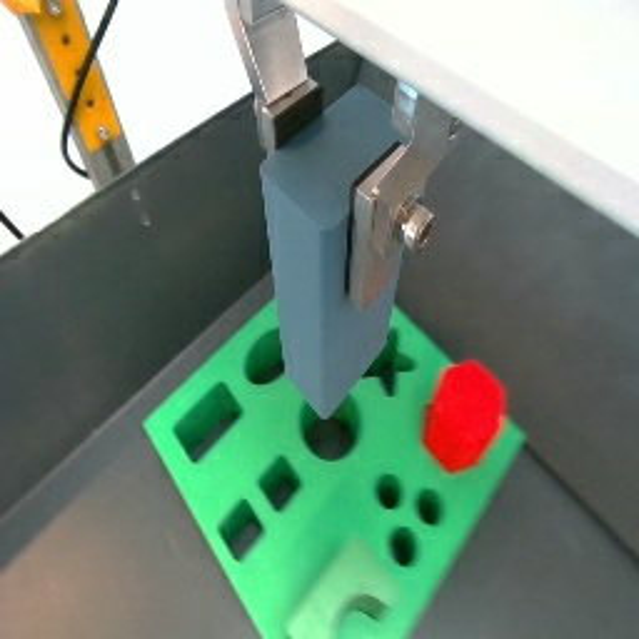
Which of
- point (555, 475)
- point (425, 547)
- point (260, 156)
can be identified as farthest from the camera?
point (260, 156)

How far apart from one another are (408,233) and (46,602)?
0.371 metres

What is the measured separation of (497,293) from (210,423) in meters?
0.292

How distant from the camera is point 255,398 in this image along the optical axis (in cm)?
34.1

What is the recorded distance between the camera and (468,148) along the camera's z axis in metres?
0.386

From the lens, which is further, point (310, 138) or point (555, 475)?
point (555, 475)

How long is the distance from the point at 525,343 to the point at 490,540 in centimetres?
13.8

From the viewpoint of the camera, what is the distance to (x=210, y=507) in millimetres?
300

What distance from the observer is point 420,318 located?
42.0 centimetres

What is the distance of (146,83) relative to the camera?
48.7 centimetres

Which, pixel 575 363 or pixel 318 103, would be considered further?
pixel 575 363

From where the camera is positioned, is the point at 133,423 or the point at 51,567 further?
the point at 133,423

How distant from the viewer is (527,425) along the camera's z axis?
0.364 metres

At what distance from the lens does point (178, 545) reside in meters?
0.334

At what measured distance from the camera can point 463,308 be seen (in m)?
0.395

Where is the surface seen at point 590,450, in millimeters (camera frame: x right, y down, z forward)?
(243, 86, 337)

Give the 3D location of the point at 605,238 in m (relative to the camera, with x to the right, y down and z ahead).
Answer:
(0.248, -0.052, 0.326)

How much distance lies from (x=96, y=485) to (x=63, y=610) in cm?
7.6

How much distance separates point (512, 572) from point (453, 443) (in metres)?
0.118

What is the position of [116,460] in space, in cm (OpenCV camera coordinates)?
(-18.6, 10.0, 36.7)

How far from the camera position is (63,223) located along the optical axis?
0.309 meters

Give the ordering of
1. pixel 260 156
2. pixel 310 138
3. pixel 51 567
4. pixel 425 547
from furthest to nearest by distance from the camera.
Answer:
1. pixel 260 156
2. pixel 51 567
3. pixel 425 547
4. pixel 310 138

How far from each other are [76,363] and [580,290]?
0.450 m
